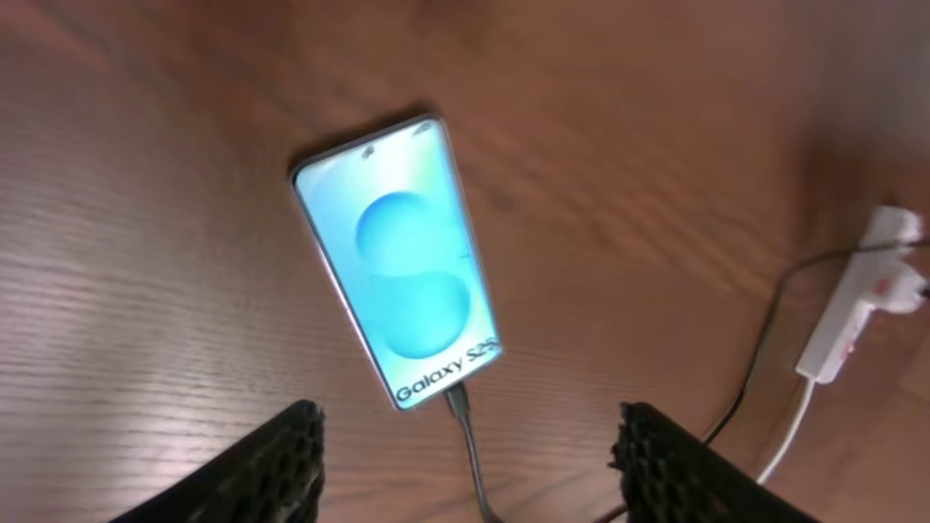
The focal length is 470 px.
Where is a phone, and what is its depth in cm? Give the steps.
Location: (379, 193)
Endpoints: (338, 291), (472, 240)
Size in pixels = √((472 − 338)² + (291 − 240)²) = 143 px
Actual size ≈ 7.0 cm
Distance from the camera = focal length × actual size / size in pixels = 470 × 7.0 / 143 = 23.0 cm
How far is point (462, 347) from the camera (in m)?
0.264
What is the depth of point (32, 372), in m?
0.173
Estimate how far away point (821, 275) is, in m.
0.494
